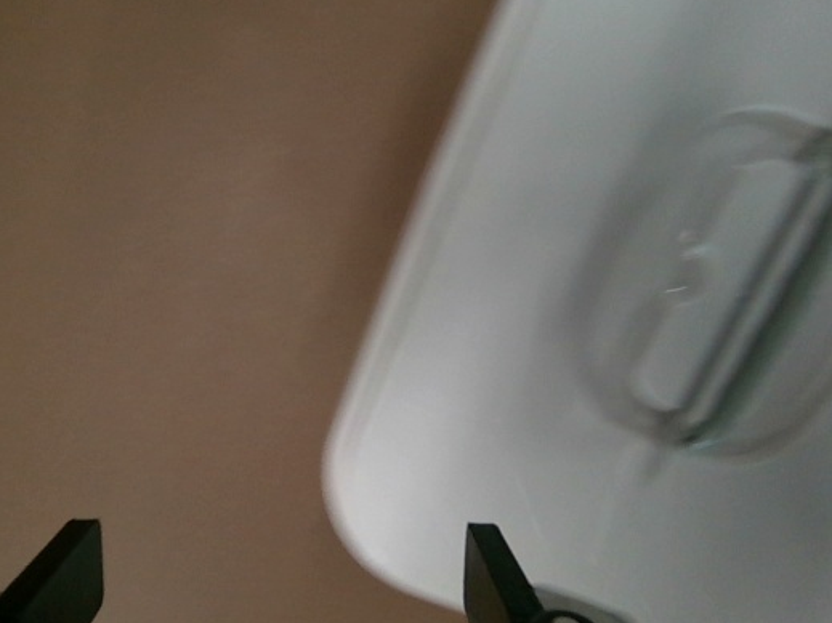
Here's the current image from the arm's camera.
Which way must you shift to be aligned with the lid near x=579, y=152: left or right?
right
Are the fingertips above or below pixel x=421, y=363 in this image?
below
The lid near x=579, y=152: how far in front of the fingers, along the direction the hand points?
5.8 cm
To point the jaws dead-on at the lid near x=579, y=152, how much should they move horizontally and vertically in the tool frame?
9.7 cm right and 10.9 cm up
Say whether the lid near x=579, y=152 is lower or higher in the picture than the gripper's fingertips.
higher
